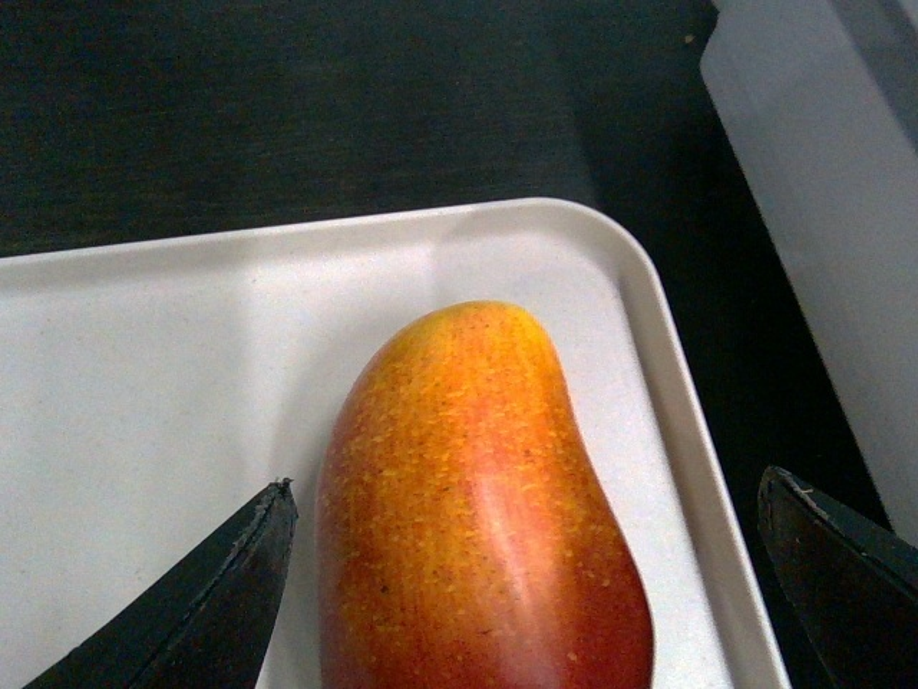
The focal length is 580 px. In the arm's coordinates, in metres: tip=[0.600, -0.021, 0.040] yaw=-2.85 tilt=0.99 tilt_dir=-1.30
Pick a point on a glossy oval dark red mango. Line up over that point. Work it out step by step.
Glossy oval dark red mango: pixel (481, 531)
Spot straight below the gripper: (520, 490)
Offset right in the image ~ -0.007 m
Offset up in the image ~ -0.007 m
Image right, in the arm's axes = (cos(yaw), sin(yaw)) = (cos(-2.85), sin(-2.85)) = (-0.958, -0.287)
Image up, in the arm's axes = (-sin(yaw), cos(yaw)) = (0.287, -0.958)
Move = offset right * image right + offset up * image up = -0.007 * (-0.958, -0.287) + (-0.007) * (0.287, -0.958) = (0.005, 0.009) m
Goal = tip + move = (0.600, -0.021) + (0.005, 0.009) = (0.605, -0.012) m
Distance to move = sqrt(0.005**2 + 0.009**2) = 0.010 m
Lined up to begin with (within 0.02 m)? 0.010 < 0.02, so yes
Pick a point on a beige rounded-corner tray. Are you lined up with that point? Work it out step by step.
Beige rounded-corner tray: pixel (144, 415)
Spot straight below the gripper: (520, 490)
Offset right in the image ~ -0.101 m
Offset up in the image ~ 0.037 m
Image right, in the arm's axes = (cos(yaw), sin(yaw)) = (cos(-2.85), sin(-2.85)) = (-0.958, -0.287)
Image up, in the arm's axes = (-sin(yaw), cos(yaw)) = (0.287, -0.958)
Move = offset right * image right + offset up * image up = -0.101 * (-0.958, -0.287) + 0.037 * (0.287, -0.958) = (0.107, -0.006) m
Goal = tip + move = (0.600, -0.021) + (0.107, -0.006) = (0.707, -0.027) m
Distance to move = sqrt(0.107**2 + (-0.006)**2) = 0.107 m
Lined up (within 0.02 m)? 0.107 >= 0.02, so no
